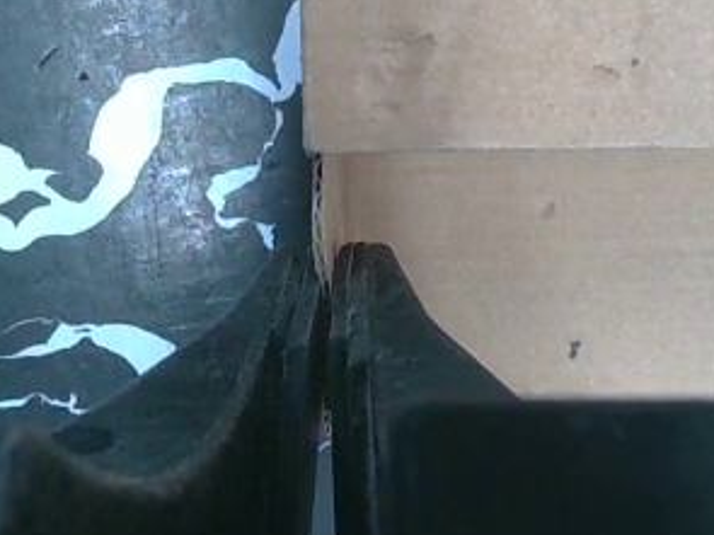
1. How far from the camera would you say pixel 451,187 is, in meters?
around 0.171 meters
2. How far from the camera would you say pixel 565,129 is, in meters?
around 0.107 meters
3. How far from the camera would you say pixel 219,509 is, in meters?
around 0.066 meters
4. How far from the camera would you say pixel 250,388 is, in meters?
around 0.088 meters
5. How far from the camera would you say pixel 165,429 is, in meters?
around 0.076 meters
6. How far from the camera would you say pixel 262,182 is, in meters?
around 0.173 meters
